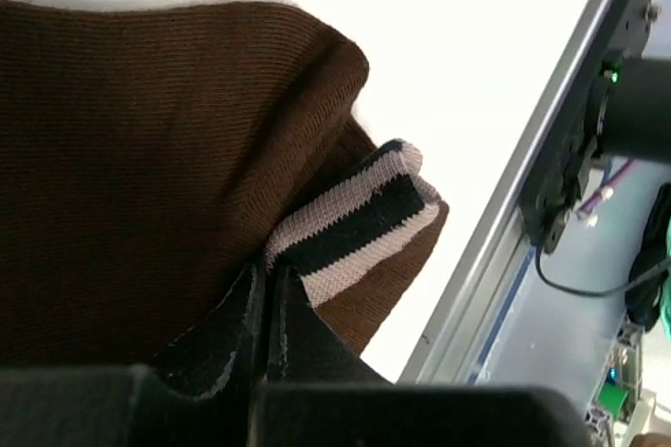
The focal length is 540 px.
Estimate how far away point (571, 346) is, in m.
0.491
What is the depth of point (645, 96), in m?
0.302
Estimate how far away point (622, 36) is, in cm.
34.0
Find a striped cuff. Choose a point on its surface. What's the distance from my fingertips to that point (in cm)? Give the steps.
Where the fingertips would meet: pixel (274, 276), depth ~ 14.9 cm
Striped cuff: pixel (366, 219), depth ~ 14.4 cm
Ahead = object depth - fingertip depth = 14.4 - 14.9 = -0.5 cm
Right of the fingertips ~ 2.5 cm
Down from the fingertips ~ -1.6 cm
Straight-line distance = sqrt(ahead**2 + right**2 + down**2) = sqrt((-0.5)**2 + 2.5**2 + (-1.6)**2) = 3.0 cm
